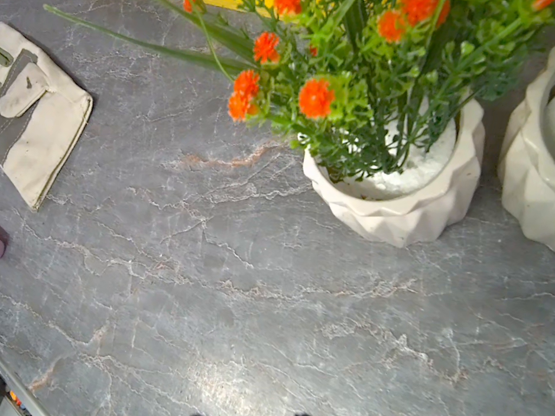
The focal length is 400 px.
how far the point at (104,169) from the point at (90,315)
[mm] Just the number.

128

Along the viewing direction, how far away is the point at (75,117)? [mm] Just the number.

395

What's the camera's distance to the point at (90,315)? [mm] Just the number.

339

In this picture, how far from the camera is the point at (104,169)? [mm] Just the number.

371

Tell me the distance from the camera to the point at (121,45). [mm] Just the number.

401

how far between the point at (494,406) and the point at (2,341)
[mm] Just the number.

421

